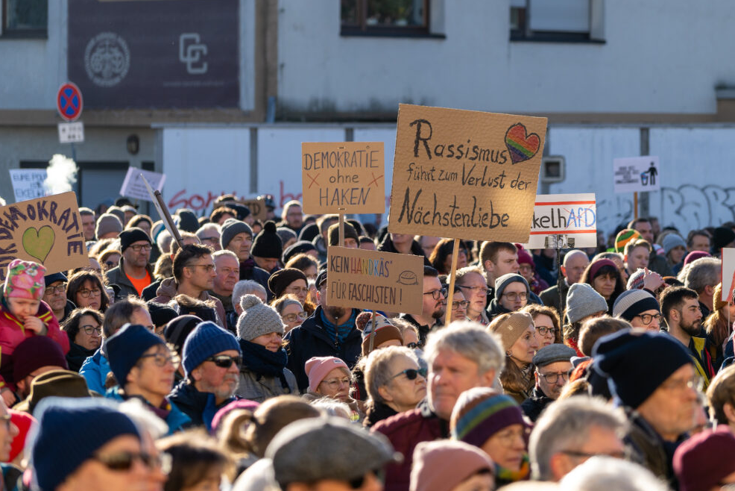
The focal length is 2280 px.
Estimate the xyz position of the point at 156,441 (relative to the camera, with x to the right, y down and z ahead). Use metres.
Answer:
(-0.69, 0.64, 7.41)

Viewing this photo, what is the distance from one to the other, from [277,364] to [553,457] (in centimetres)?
623

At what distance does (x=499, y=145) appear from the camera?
14321 millimetres

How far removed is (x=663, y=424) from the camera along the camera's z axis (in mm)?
8555

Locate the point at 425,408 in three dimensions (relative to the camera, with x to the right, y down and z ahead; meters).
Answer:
(0.25, 0.70, 9.79)

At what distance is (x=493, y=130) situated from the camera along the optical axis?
47.0 ft

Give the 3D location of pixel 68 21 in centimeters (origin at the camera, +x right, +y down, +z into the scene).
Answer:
(-612, -458, 4666)

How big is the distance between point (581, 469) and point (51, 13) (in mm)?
41421

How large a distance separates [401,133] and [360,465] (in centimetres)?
787

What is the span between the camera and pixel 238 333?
13905mm

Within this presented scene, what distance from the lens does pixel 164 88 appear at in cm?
4647

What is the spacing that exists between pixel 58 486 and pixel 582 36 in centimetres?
4417

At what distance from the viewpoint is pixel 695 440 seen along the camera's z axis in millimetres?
7781

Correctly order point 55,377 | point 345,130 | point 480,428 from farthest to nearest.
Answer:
point 345,130 > point 55,377 > point 480,428

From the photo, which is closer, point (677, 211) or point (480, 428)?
point (480, 428)

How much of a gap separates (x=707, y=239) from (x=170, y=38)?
18432mm

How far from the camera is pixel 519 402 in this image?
13.8 metres

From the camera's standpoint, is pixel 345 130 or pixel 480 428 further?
pixel 345 130

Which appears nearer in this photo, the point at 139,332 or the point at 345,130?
the point at 139,332

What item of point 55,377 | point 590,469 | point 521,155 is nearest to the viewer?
point 590,469

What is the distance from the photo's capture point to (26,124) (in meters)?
47.7

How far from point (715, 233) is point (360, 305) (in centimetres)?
1816

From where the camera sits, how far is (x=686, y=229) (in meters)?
47.3
